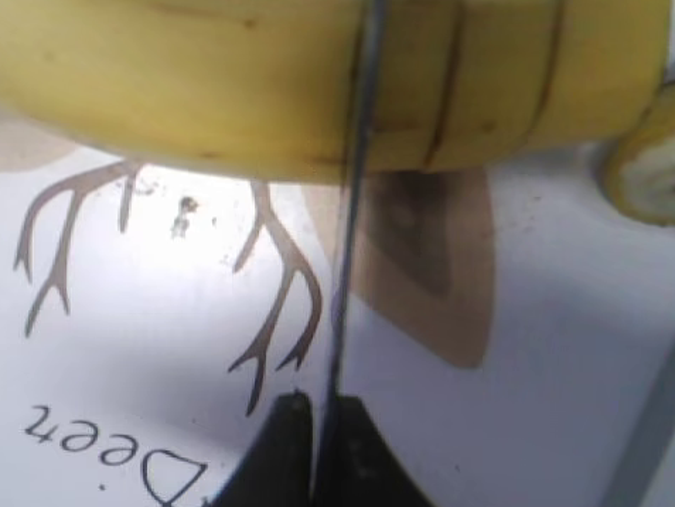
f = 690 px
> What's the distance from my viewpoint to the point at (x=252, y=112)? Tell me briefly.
Maybe 114 mm.
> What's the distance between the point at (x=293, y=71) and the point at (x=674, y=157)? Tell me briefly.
Best guess: 70 mm.
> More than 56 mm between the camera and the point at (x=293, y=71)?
Yes.
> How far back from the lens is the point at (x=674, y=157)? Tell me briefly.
128 mm.
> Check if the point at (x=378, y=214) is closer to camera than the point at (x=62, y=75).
No.
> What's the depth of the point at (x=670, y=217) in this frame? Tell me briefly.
Close to 140 mm.
